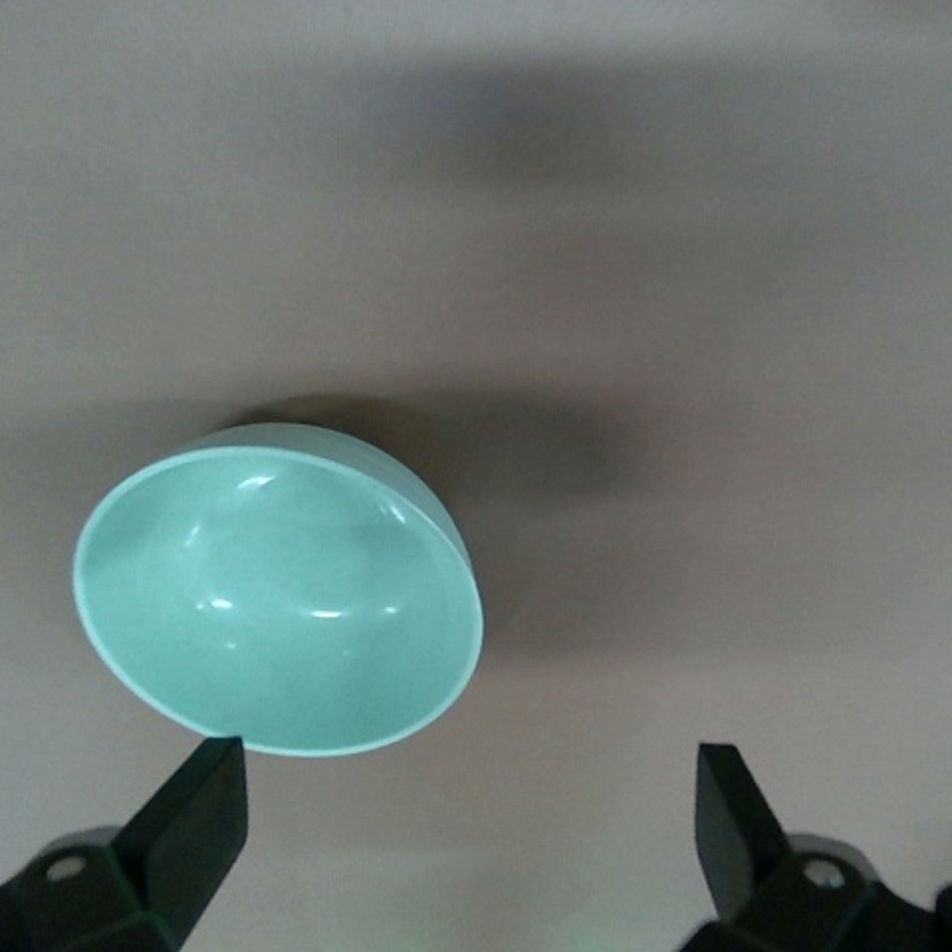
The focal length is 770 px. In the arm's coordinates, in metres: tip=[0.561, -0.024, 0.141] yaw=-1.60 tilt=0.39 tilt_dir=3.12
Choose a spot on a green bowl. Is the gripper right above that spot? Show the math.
Green bowl: pixel (274, 584)
Where the gripper would land: (495, 449)
Error right in the picture ~ -0.090 m
Error up in the picture ~ -0.056 m
Picture right, in the arm's axes = (cos(yaw), sin(yaw)) = (cos(-1.60), sin(-1.60)) = (-0.029, -1.000)
Picture up, in the arm's axes = (-sin(yaw), cos(yaw)) = (1.000, -0.029)
Move = error right * picture right + error up * picture up = -0.090 * (-0.029, -1.000) + (-0.056) * (1.000, -0.029) = (-0.053, 0.092) m
Target = tip + move = (0.561, -0.024) + (-0.053, 0.092) = (0.508, 0.068) m
Length of the move = sqrt((-0.053)**2 + 0.092**2) = 0.106 m
Lined up (within 0.02 m)? 0.106 >= 0.02, so no
